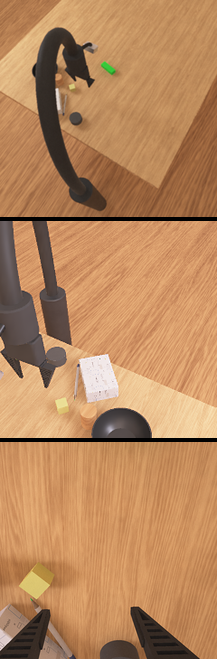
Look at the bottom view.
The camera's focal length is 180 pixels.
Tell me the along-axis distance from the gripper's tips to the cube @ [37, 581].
2.2 inches.

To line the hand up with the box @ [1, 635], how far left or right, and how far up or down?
Left 3.9 inches and down 2.7 inches.

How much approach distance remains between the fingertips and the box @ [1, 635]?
1.6 inches.

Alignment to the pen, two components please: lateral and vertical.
Left 1.7 inches and down 3.8 inches.

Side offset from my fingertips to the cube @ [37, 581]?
Left 2.2 inches.

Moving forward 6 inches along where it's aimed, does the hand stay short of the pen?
No.

